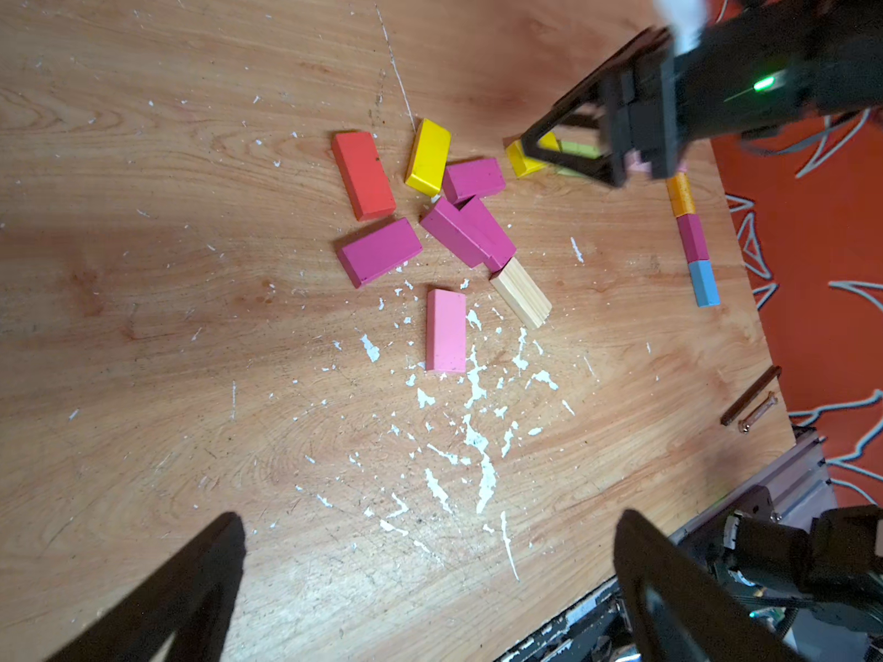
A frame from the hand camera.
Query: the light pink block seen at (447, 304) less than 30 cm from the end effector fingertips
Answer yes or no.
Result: Yes
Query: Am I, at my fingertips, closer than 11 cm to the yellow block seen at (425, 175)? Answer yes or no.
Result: No
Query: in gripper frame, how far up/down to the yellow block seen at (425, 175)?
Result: Up: 5.0 cm
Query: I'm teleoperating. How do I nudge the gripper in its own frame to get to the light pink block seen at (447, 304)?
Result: Right: 1.5 cm, down: 3.4 cm, forward: 20.4 cm
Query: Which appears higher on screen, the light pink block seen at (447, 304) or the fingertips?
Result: The light pink block seen at (447, 304)
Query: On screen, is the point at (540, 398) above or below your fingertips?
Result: Above
